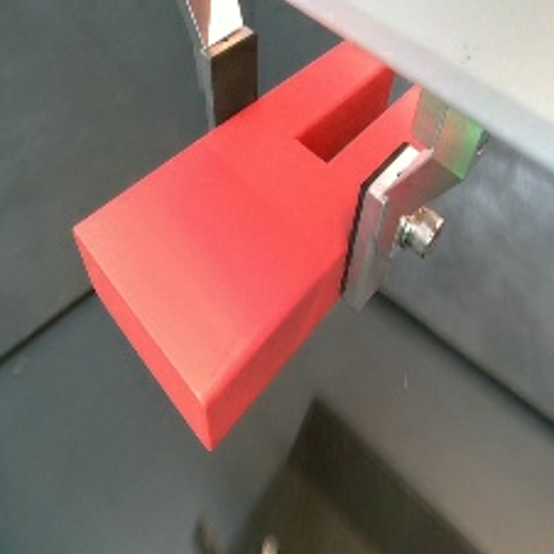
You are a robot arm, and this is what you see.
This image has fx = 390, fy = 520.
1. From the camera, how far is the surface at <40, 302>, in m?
0.310 m
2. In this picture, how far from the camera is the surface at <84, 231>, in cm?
11.9 cm
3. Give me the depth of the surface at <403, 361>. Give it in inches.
12.5 in
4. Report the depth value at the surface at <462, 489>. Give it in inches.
10.3 in
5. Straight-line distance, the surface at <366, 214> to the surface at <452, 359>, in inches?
9.9 in
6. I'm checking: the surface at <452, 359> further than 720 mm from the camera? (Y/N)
N
